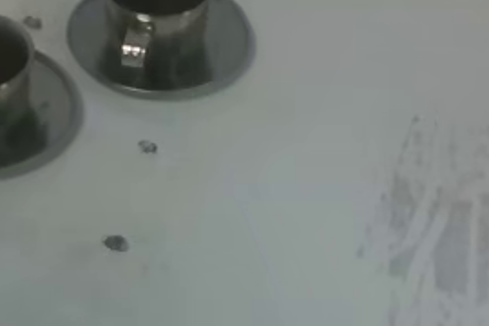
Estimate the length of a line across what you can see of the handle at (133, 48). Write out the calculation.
True size ≈ 2.3 cm
Opposite edges: (128, 67), (142, 22)
Size in pixels = sqrt((142 - 128)^2 + (67 - 22)^2) = 47 px
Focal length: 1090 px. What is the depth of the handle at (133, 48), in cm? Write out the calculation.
Distance from the camera = focal length * true size / size in pixels = 1090 * 2.3 / 47 = 53.3 cm
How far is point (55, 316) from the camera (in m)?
0.448
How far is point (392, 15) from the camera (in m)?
0.582
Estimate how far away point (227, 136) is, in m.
0.520
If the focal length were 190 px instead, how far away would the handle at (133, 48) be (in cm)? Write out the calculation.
Distance from the camera = focal length * true size / size in pixels = 190 * 2.3 / 47 = 9.3 cm
